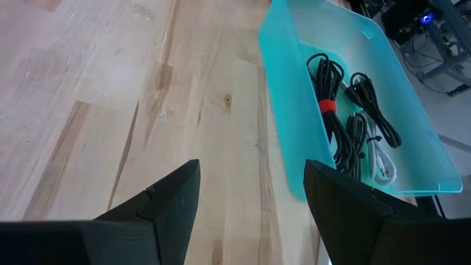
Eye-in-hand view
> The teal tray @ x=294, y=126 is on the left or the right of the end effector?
right
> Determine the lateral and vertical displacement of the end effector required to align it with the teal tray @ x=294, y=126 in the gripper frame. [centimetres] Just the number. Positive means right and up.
[4.6, -2.0]
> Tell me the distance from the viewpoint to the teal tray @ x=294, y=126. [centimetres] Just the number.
23.0
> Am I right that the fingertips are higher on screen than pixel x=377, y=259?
yes
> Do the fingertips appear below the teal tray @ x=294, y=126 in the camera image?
yes
